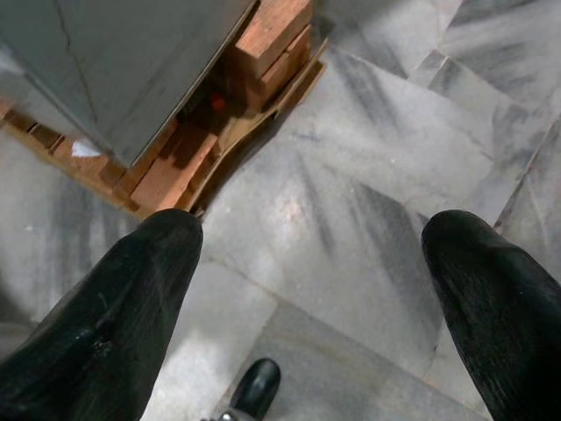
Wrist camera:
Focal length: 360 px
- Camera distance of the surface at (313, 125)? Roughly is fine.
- 823 mm
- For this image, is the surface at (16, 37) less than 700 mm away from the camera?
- yes
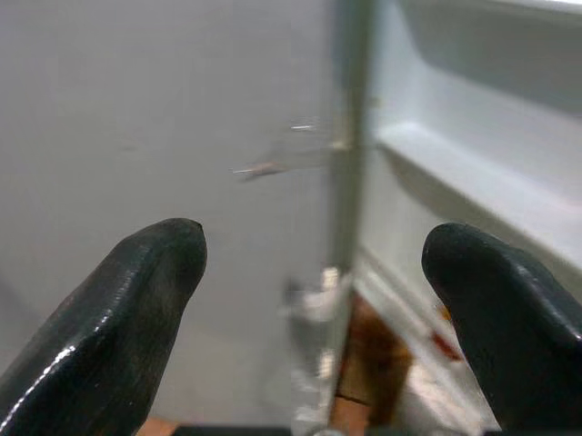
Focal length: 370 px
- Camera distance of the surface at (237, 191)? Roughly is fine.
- 231 mm
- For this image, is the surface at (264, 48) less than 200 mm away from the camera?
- yes
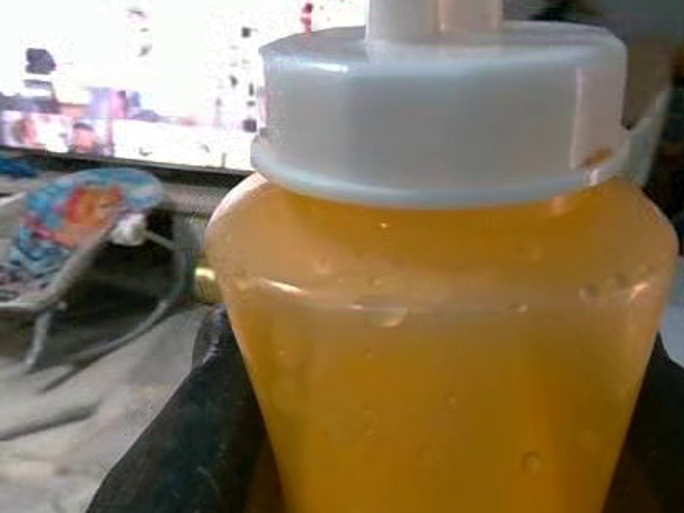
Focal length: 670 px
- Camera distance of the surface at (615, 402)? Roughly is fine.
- 62 mm
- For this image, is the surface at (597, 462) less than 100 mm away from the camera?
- yes
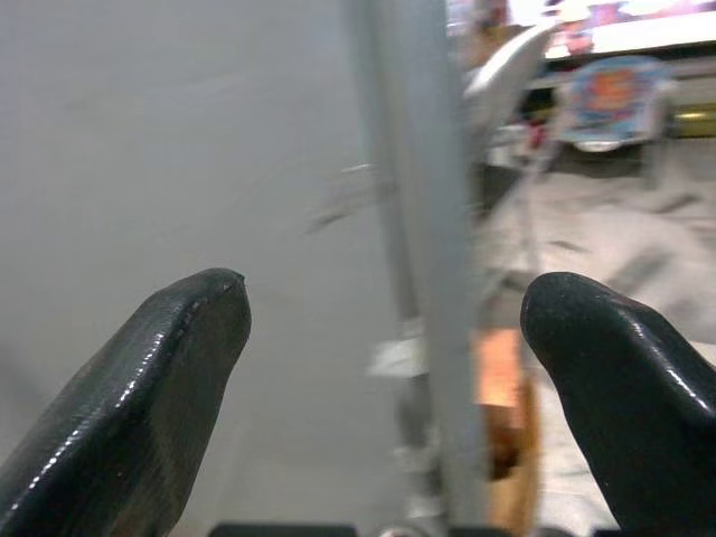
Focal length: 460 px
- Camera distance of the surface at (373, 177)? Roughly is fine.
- 254 mm
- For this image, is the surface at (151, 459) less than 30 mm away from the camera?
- no
